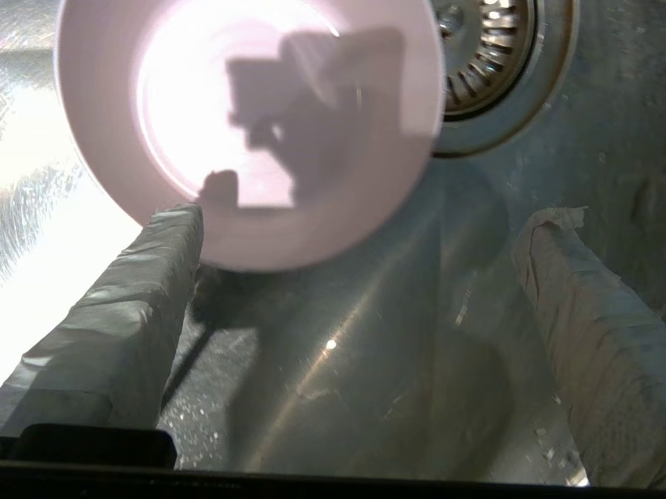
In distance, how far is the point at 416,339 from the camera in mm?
223

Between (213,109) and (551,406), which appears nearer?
(213,109)

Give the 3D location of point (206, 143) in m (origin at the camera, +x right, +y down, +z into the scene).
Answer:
(-0.052, -0.043, 0.182)

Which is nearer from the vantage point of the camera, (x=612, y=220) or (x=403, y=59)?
(x=403, y=59)

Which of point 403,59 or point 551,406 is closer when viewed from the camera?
point 403,59

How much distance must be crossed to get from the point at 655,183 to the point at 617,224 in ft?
0.095

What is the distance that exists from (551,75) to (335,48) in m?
0.109

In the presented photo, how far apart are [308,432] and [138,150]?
0.484ft

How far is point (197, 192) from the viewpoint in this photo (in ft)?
0.600

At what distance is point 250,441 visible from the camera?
0.207 m

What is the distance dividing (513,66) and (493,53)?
0.039ft

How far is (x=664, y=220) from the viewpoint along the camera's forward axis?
24.1cm

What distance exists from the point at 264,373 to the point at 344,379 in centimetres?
3.9

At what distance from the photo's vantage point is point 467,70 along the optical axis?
208 millimetres

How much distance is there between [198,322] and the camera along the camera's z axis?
0.660 ft

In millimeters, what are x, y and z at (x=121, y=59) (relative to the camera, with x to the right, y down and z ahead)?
(-81, -72, 166)

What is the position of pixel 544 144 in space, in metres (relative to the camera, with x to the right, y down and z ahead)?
(0.105, -0.052, 0.223)

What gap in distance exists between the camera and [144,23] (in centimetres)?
16.6

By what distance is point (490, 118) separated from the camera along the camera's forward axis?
0.700 feet

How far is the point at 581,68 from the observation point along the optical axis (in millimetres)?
219
